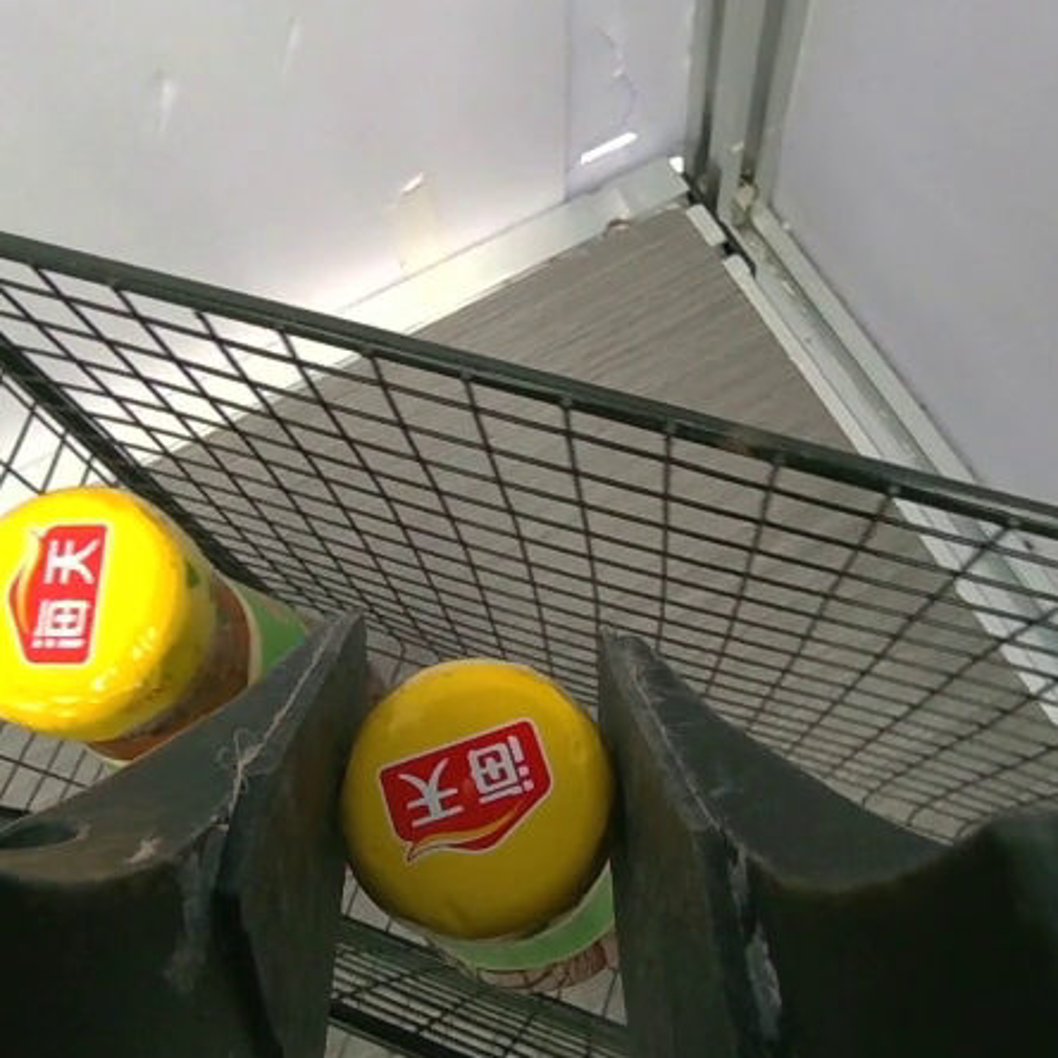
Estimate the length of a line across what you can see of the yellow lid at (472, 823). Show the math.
Physical size: about 3.1 cm
Opposite edges: (455, 937), (497, 664)
Size in the image = sqrt((497 - 455)^2 + (937 - 664)^2) = 276 px
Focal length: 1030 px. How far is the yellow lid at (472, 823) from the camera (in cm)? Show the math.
Distance from the camera = focal length * physical size / size in the image = 1030 * 3.1 / 276 = 11.6 cm
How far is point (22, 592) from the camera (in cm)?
13.2
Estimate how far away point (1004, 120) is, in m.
0.301
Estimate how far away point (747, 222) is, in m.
0.450
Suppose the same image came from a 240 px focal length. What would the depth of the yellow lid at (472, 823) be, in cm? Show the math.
Distance from the camera = focal length * physical size / size in the image = 240 * 3.1 / 276 = 2.7 cm
